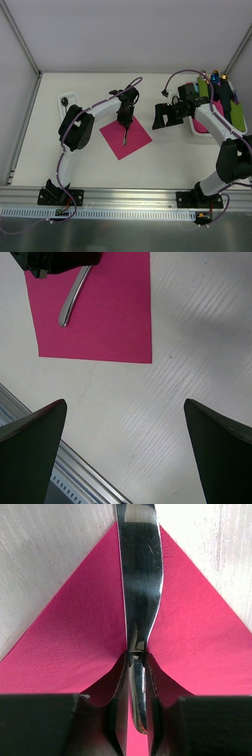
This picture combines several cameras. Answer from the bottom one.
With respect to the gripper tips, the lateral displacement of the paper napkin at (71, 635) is 0.043 m left.
